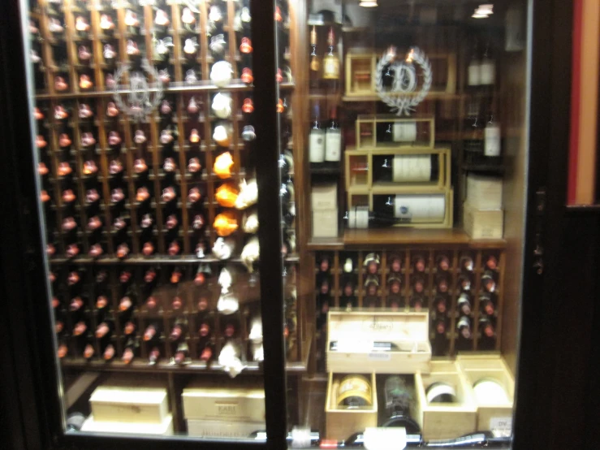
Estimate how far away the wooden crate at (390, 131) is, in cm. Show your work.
Opposite edges: (355, 131), (435, 131)
True size ~ 31.0 cm
Size in pixels = 435 - 355 = 80 px
Focal length ~ 520 px
Distance from the camera = focal length * true size / size in pixels = 520 * 31.0 / 80 = 201.5 cm
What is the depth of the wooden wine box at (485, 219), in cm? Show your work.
Opposite edges: (463, 222), (503, 222)
True size ~ 15.4 cm
Size in pixels = 503 - 463 = 40 px
Distance from the camera = focal length * true size / size in pixels = 520 * 15.4 / 40 = 200.2 cm
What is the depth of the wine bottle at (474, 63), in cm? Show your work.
Opposite edges: (475, 41), (474, 86)
True size ~ 17.0 cm
Size in pixels = sqrt((475 - 474)**2 + (86 - 41)**2) = 45 px
Distance from the camera = focal length * true size / size in pixels = 520 * 17.0 / 45 = 196.4 cm
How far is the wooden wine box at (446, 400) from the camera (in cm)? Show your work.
Opposite edges: (446, 360), (446, 439)
True size ~ 27.8 cm
Size in pixels = 439 - 360 = 79 px
Distance from the camera = focal length * true size / size in pixels = 520 * 27.8 / 79 = 183.0 cm
